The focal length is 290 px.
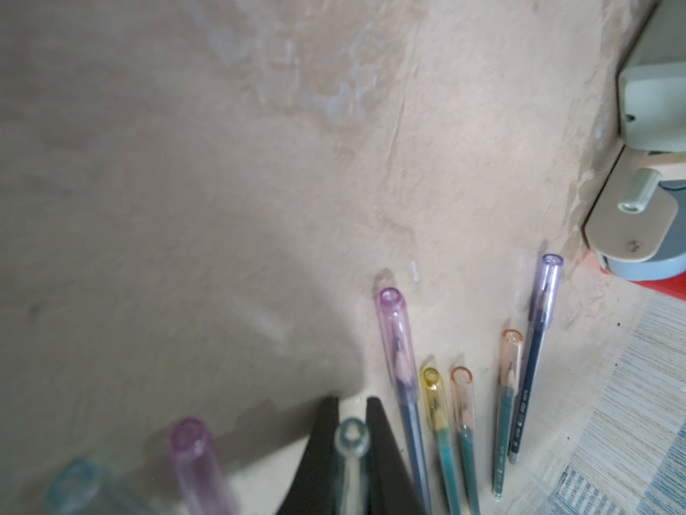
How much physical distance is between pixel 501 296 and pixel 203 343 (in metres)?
0.129

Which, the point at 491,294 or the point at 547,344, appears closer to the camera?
the point at 491,294

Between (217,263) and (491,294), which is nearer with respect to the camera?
(217,263)

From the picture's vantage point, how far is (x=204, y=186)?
0.183ft

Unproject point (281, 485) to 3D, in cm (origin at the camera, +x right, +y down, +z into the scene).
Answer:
(-1.9, 6.7, 9.3)

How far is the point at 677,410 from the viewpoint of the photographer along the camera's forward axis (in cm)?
48.0

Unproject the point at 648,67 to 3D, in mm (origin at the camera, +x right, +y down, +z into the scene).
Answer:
(135, -78, 118)

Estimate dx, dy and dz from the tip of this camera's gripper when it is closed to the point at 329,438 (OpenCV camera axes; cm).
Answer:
(-0.8, -0.5, -2.1)

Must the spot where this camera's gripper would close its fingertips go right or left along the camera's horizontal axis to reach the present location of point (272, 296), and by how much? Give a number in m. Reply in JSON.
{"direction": "left", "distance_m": 0.022}

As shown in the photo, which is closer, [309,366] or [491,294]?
[309,366]

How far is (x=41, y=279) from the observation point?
0.048 meters

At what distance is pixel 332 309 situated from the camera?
81 millimetres

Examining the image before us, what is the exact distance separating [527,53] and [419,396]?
126mm

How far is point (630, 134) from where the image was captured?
146 mm

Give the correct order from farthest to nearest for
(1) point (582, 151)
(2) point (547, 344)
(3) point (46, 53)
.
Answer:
(2) point (547, 344)
(1) point (582, 151)
(3) point (46, 53)

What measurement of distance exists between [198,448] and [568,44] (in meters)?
0.170

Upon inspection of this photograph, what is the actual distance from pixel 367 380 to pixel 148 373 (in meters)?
0.064

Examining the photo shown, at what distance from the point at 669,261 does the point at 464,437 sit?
0.445ft

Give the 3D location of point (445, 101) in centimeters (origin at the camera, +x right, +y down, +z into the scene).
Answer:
(2.9, -4.2, 8.0)

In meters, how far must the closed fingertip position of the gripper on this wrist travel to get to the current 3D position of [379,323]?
0.029

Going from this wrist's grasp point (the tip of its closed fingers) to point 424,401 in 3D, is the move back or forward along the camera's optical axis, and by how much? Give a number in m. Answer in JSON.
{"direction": "forward", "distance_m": 0.028}

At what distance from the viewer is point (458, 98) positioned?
0.270ft

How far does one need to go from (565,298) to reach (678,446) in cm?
58.0

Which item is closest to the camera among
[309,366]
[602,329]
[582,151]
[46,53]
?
[46,53]

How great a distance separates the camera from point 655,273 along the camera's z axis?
151mm

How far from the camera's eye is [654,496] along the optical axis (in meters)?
0.495

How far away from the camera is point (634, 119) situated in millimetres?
140
